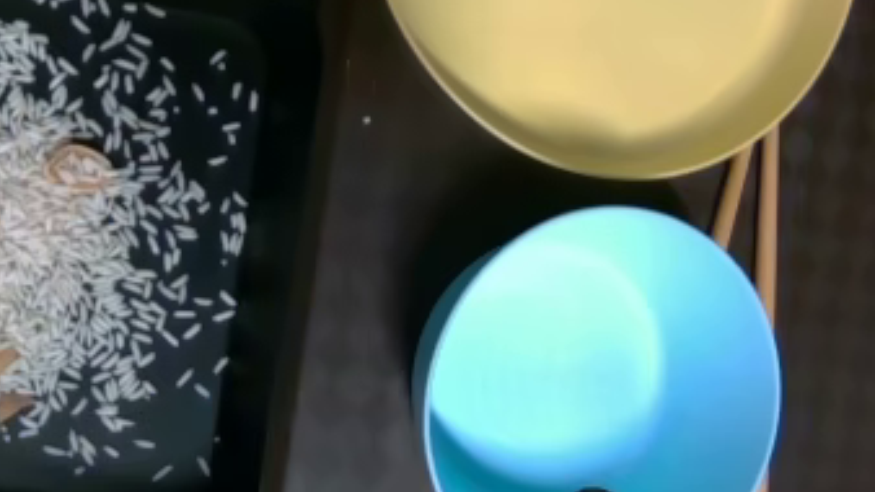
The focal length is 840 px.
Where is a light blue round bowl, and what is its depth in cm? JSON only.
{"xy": [594, 363], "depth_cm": 30.0}
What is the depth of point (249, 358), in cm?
26.8
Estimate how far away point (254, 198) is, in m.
0.27
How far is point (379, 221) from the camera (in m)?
0.28
